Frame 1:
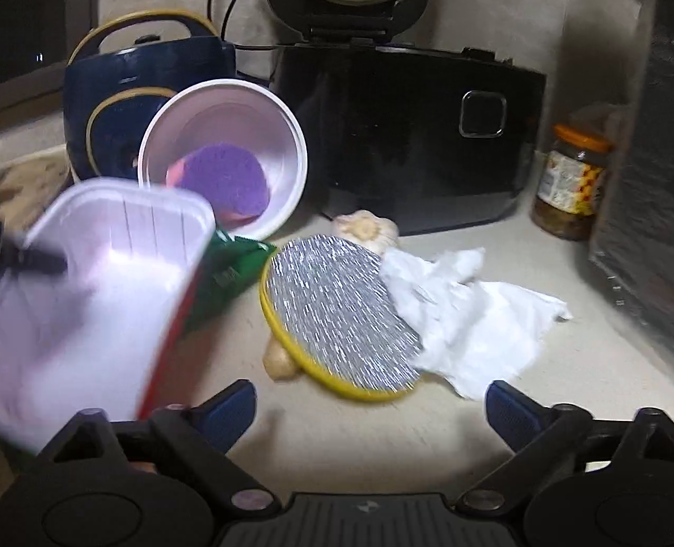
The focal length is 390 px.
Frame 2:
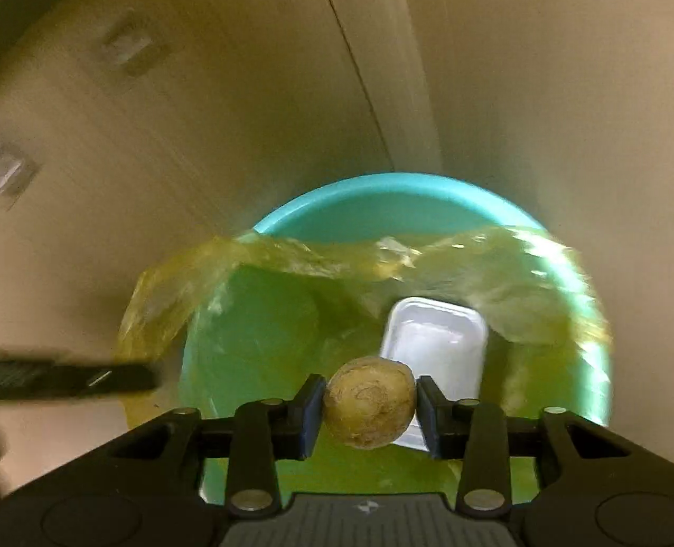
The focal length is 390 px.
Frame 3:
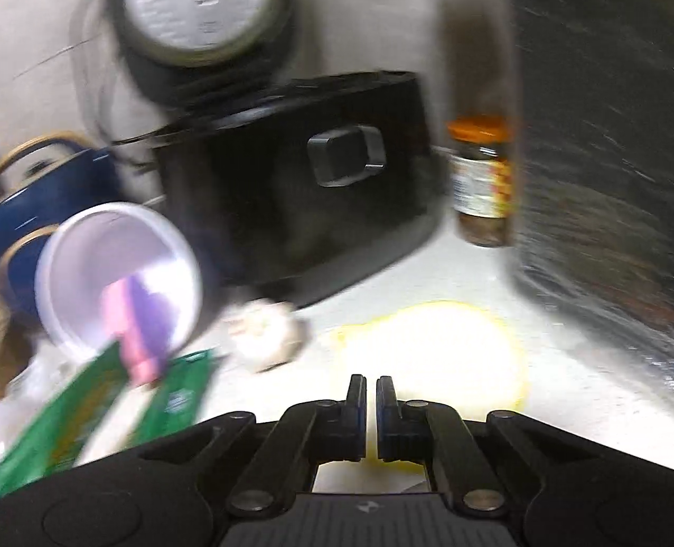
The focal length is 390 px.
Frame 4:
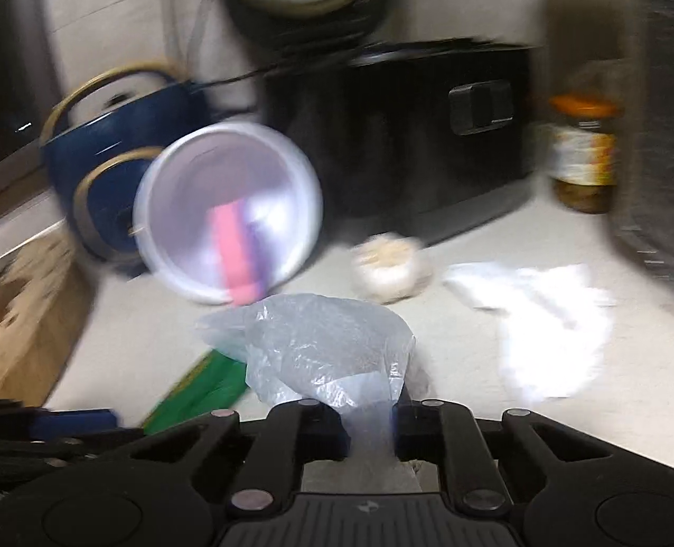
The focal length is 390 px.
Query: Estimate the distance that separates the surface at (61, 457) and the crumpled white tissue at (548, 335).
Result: 278mm
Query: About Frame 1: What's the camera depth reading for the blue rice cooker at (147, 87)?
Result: 329mm
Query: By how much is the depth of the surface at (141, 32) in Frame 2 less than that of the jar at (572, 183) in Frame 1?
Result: 162mm
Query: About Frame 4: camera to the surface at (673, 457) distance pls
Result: 131mm
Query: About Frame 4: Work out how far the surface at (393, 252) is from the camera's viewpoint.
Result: 288mm
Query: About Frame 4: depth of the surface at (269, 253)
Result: 348mm
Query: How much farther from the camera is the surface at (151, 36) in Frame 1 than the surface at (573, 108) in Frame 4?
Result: 118mm
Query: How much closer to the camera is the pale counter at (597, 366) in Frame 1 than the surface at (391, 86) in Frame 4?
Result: 36mm
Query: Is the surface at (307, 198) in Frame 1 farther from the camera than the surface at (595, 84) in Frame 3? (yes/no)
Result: Yes
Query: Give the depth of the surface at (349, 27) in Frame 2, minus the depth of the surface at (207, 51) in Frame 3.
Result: -222mm
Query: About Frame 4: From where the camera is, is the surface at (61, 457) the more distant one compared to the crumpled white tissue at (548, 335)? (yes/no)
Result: No
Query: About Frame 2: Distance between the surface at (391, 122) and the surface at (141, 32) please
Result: 192mm
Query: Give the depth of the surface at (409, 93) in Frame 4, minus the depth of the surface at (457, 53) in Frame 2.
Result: 65mm
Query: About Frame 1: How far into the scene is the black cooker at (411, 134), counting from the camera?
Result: 295mm
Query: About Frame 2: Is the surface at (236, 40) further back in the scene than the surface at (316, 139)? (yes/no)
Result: No
